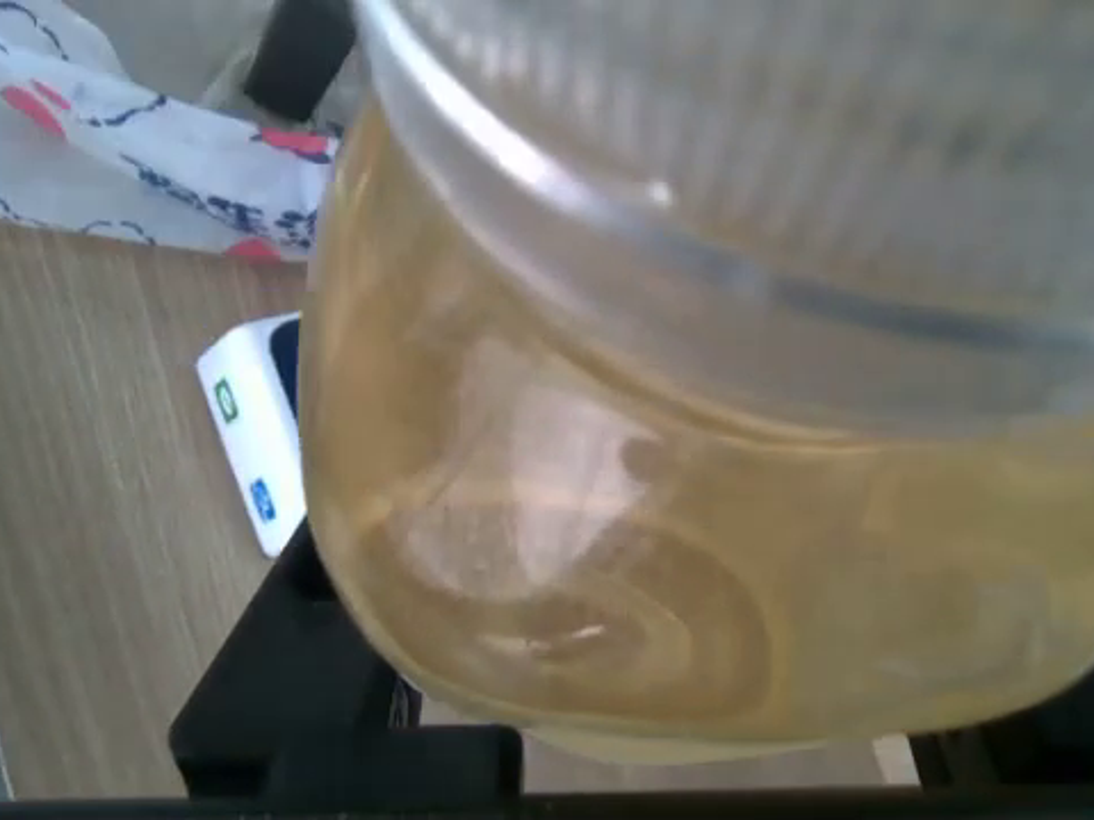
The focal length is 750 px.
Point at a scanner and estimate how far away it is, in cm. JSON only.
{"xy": [254, 433], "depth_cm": 29.9}
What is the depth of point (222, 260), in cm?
34.8
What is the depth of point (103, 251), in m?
0.318
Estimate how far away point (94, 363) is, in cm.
30.8
